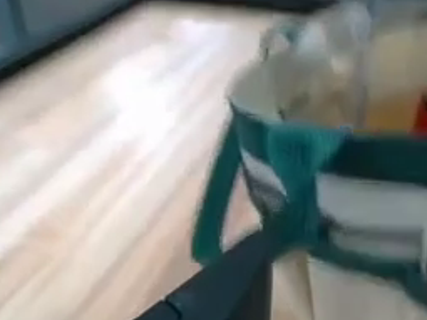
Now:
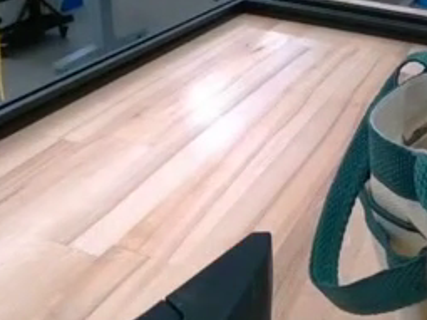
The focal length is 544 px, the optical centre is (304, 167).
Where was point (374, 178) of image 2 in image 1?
[243, 150]
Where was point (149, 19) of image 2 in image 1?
[63, 14]
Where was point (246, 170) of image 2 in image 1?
[153, 158]
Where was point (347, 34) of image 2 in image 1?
[256, 14]
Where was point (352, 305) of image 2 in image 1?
hidden
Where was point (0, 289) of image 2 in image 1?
out of view
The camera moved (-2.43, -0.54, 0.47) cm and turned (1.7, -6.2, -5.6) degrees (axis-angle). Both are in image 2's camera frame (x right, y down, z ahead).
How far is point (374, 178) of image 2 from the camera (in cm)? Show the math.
Match in image 1: (243, 150)
Lens distortion: small
Corrected for the turn = (243, 150) rotated by (-1.7, 6.2, 5.6) degrees = (303, 163)
Shift in x = 303 - 374 = -71 px
Pixels from centre = 303 - 304 = -1 px
Depth = (focal length · move right - pixels from centre · move ahead) / shift = (544 · (-2.43) - (-1) · 0.47) / (-71) = (-1321.92 - (-0.47)) / (-71) = -1321.45 / (-71) = 18.6 cm
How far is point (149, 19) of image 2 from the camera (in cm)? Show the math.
Match in image 1: (63, 14)
Lens distortion: small
Corrected for the turn = (63, 14) rotated by (-1.7, 6.2, 5.6) degrees = (146, 18)
Shift in x = 146 - 149 = -3 px, too small to triangulate
Depth by eye ≈ 330.1 cm
